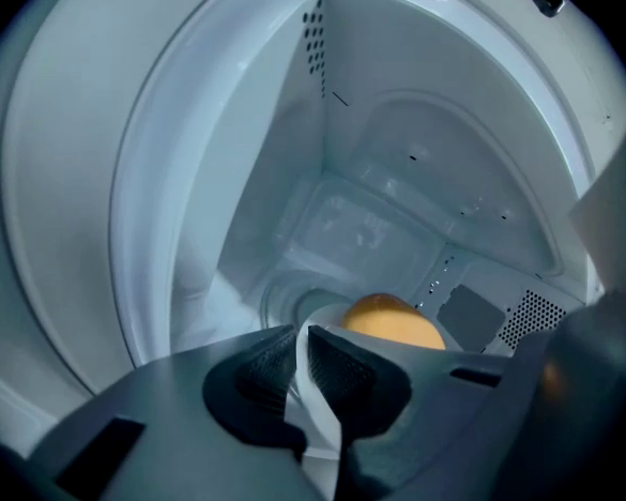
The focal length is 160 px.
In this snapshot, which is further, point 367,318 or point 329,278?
point 329,278

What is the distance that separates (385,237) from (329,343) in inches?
9.62

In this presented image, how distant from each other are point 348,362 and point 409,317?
0.237 feet

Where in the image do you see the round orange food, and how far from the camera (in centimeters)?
(390,321), 10.5 centimeters

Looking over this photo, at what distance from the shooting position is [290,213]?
25.4cm

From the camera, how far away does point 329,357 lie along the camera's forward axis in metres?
0.08

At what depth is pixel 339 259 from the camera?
0.30m

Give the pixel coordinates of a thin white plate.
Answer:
(314, 416)

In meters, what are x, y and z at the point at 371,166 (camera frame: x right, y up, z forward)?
(0.077, 0.109, 0.191)

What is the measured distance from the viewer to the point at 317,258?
0.31 metres

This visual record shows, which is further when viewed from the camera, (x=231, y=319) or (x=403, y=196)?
(x=403, y=196)

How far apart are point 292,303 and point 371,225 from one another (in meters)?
0.19

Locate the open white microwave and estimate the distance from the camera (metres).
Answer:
[379, 192], 0.241 metres

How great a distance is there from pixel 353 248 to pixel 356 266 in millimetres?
35

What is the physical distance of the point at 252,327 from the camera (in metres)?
0.12

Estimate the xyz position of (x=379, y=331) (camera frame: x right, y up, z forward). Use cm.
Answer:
(4.6, -5.6, 10.2)

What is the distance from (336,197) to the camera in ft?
0.88

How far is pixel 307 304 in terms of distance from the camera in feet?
0.65

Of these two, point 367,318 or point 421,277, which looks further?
point 421,277

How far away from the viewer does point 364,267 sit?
30.1 centimetres
